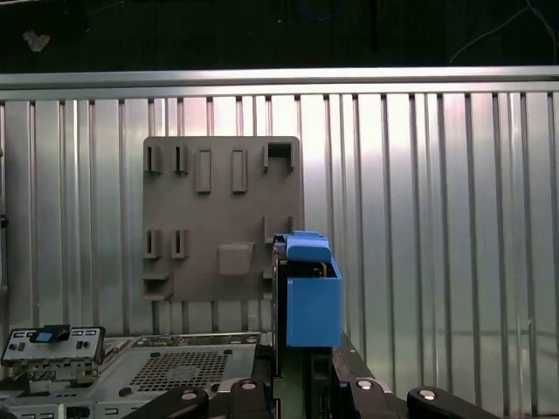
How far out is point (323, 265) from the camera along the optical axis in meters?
0.135

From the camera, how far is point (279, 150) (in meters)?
0.447

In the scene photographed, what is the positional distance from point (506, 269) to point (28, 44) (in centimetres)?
161.3

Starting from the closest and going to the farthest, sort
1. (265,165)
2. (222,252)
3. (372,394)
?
(372,394)
(222,252)
(265,165)

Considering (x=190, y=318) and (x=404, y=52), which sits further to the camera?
(x=404, y=52)

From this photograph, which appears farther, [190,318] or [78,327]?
[190,318]

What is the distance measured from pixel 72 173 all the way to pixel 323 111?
1.138ft

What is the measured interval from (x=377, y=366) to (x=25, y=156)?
1.812ft

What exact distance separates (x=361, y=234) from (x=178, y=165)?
10.12 inches

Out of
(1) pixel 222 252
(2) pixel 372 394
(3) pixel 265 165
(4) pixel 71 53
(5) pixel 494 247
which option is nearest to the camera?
(2) pixel 372 394

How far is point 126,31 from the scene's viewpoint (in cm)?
125.8

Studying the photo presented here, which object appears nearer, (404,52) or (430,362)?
(430,362)

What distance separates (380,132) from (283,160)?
0.139 meters

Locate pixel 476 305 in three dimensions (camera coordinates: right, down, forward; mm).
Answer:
(272, 126, 473)

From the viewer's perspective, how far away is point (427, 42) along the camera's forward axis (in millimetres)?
1306

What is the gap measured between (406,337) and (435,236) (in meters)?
0.144

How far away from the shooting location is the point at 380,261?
470mm

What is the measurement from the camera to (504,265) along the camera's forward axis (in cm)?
47.4

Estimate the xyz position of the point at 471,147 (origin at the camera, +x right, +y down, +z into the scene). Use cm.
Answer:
(26.5, -9.1, 47.5)

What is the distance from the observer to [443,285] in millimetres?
472

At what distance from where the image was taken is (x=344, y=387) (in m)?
0.112

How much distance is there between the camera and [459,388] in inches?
18.59

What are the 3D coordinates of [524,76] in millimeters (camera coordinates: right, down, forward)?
(342, -192, 477)
